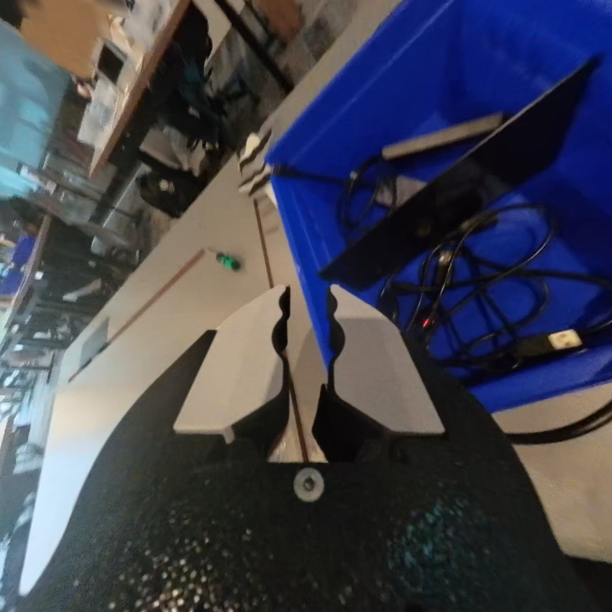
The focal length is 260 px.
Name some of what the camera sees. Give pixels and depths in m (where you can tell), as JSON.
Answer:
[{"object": "grey hub", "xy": [443, 135], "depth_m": 0.236}, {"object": "blue bin", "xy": [381, 99], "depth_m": 0.256}, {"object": "black cable", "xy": [564, 433]}, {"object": "black divider", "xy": [463, 185], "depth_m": 0.188}]

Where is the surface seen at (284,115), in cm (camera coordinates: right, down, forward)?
(-3.8, -34.2, 46.0)

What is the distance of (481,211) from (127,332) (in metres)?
0.809

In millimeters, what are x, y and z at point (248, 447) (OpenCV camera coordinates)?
(-13, 32, 59)

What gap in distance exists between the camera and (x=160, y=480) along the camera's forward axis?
0.175ft

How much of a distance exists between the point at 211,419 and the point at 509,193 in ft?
0.915

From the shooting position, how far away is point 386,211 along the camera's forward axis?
0.948 ft

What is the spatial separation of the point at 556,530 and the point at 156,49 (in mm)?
1778

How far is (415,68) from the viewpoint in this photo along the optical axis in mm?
241

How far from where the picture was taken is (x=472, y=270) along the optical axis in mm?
223

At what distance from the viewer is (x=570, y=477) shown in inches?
6.55

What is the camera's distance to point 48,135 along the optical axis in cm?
319.5

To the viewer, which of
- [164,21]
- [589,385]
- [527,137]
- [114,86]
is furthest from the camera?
[114,86]

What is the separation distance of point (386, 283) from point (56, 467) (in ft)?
3.849

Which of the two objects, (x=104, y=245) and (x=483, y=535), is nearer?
(x=483, y=535)

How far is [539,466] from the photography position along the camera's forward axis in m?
0.176

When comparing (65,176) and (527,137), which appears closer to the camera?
(527,137)

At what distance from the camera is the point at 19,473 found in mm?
1641
